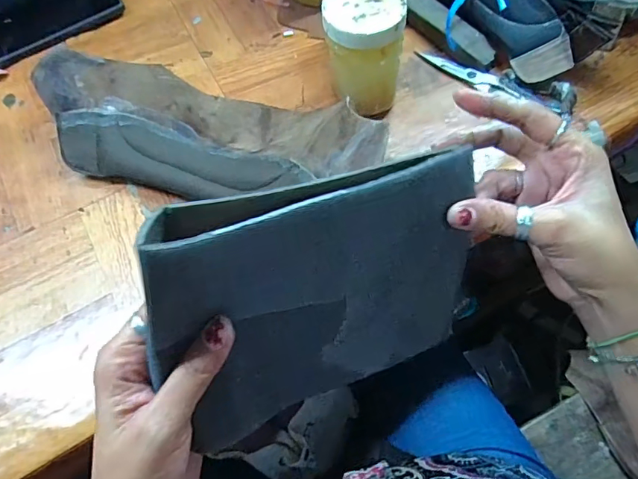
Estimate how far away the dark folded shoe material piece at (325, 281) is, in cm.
26.6
